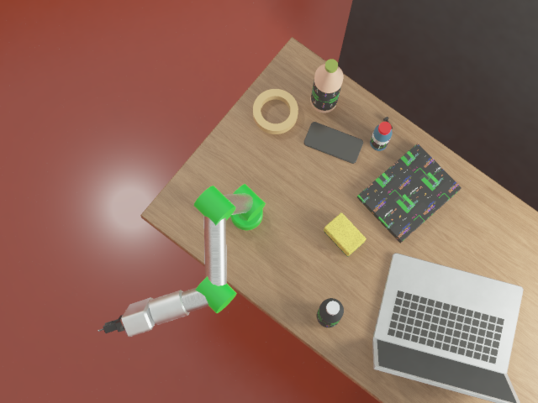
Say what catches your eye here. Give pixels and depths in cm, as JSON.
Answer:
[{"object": "phone", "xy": [333, 142], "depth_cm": 231.5}, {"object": "box", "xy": [408, 192], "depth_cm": 227.1}]

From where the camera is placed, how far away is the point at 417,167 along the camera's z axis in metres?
2.289

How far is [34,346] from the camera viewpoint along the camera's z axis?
10.163ft

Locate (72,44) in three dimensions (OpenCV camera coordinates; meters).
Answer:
(-0.730, -0.587, 3.410)

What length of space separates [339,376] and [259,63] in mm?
1182

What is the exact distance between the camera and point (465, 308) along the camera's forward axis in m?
2.203

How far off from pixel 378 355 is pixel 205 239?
0.479 meters

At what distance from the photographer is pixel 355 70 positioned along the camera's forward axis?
3.174 m

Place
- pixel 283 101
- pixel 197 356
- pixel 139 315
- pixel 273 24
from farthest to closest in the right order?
1. pixel 273 24
2. pixel 197 356
3. pixel 283 101
4. pixel 139 315

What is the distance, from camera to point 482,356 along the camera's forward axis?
2.171 meters

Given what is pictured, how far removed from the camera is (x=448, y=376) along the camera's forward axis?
6.678 ft

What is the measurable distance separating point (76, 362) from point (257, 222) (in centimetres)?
116.9

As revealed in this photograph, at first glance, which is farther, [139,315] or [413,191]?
[413,191]

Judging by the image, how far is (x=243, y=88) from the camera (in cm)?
337.9

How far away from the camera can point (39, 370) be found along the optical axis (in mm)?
3076

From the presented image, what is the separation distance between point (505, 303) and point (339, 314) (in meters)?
0.423

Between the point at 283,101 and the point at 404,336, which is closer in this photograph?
the point at 404,336

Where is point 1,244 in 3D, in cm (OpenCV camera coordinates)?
(-93.3, 15.1, 319.2)
